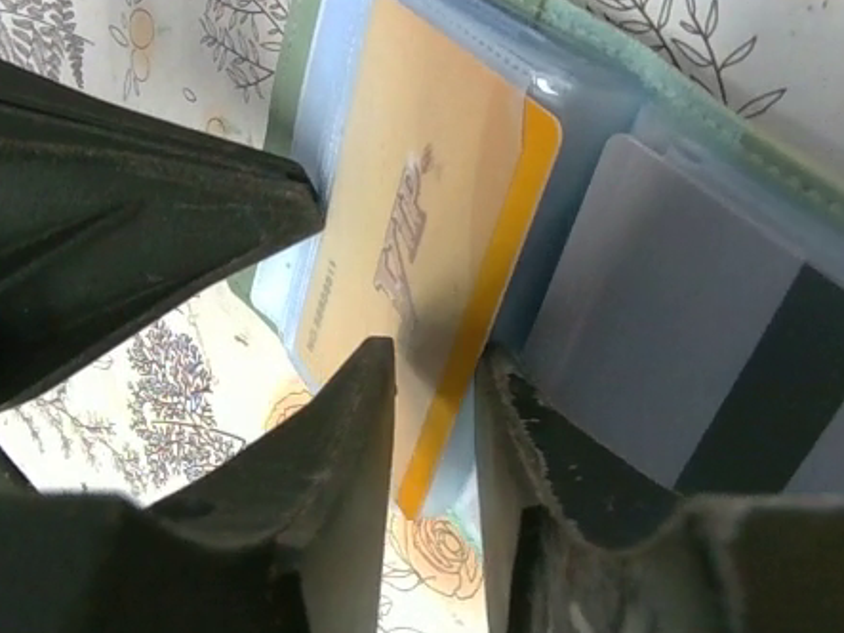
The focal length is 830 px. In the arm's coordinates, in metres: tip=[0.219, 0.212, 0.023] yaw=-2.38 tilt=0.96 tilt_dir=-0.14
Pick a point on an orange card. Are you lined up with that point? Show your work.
Orange card: at (422, 208)
Where the gripper would land, going straight down: (432, 356)
Error right in the picture: about -0.002 m
Error up in the picture: about 0.027 m
Picture right, in the arm's axes = (cos(yaw), sin(yaw)) = (cos(-2.38), sin(-2.38)) = (-0.724, -0.690)
Picture up, in the arm's axes = (-sin(yaw), cos(yaw)) = (0.690, -0.724)
Move = error right * picture right + error up * picture up = -0.002 * (-0.724, -0.690) + 0.027 * (0.690, -0.724) = (0.020, -0.018) m
New position = tip + move = (0.219, 0.212) + (0.020, -0.018) = (0.239, 0.194) m
Distance to move = sqrt(0.020^2 + (-0.018)^2) = 0.027 m
Lined up (within 0.02 m)? 0.027 >= 0.02, so no
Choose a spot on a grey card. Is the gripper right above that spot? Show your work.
Grey card: at (688, 304)
Where the gripper would land, going straight down: (432, 356)
Error right in the picture: about 0.047 m
Error up in the picture: about 0.017 m
Picture right, in the arm's axes = (cos(yaw), sin(yaw)) = (cos(-2.38), sin(-2.38)) = (-0.724, -0.690)
Picture up, in the arm's axes = (-sin(yaw), cos(yaw)) = (0.690, -0.724)
Move = error right * picture right + error up * picture up = 0.047 * (-0.724, -0.690) + 0.017 * (0.690, -0.724) = (-0.022, -0.045) m
New position = tip + move = (0.219, 0.212) + (-0.022, -0.045) = (0.197, 0.167) m
Distance to move = sqrt((-0.022)^2 + (-0.045)^2) = 0.050 m
Lined up (within 0.02 m)? 0.050 >= 0.02, so no
